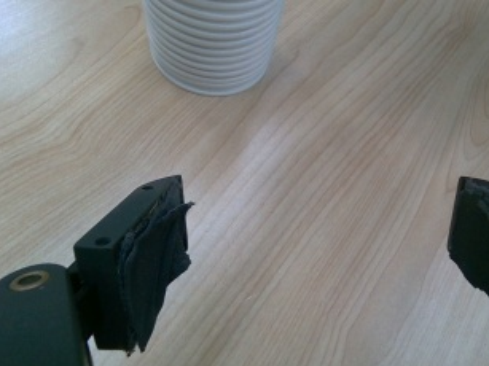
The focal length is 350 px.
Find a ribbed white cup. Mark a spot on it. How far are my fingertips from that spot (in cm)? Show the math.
Where the fingertips would meet: pixel (314, 197), depth ≈ 11.2 cm
Ribbed white cup: pixel (212, 35), depth ≈ 16.1 cm
Ahead = object depth − fingertip depth = 16.1 − 11.2 = 4.9 cm
Right of the fingertips ≈ -4.3 cm
Down from the fingertips ≈ -7.5 cm
Straight-line distance = √(ahead² + right² + down²) = √(4.9² + (-4.3)² + (-7.5)²) = 9.9 cm
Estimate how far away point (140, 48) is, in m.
0.203
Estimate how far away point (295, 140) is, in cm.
20.0
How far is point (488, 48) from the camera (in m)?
0.273
